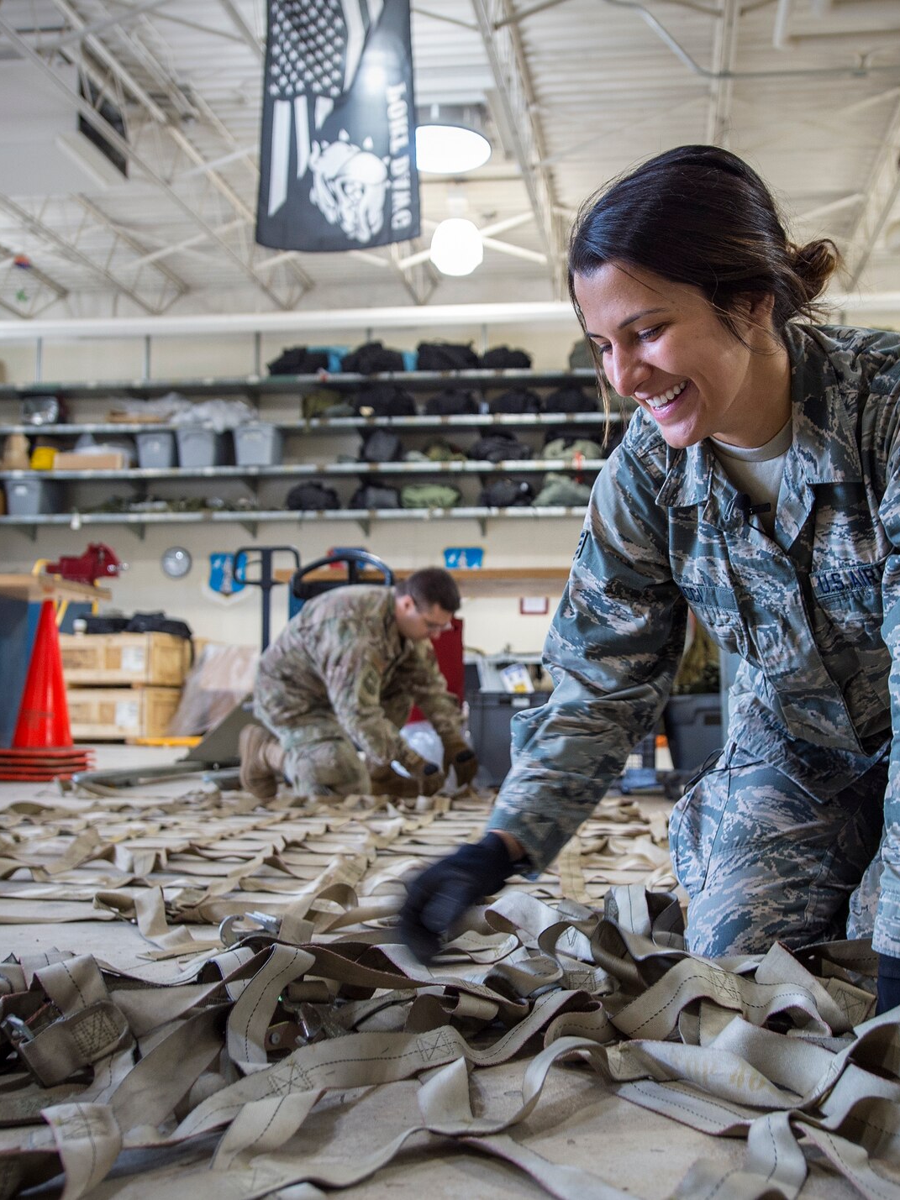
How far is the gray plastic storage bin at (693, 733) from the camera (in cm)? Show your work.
Opposite edges: (689, 694), (689, 774)
Physical size ≈ 33.3 cm
Size in pixels = 774 − 694 = 80 px
Focal length ≈ 1110 px
Depth = focal length × physical size / size in pixels = 1110 × 33.3 / 80 = 462.0 cm
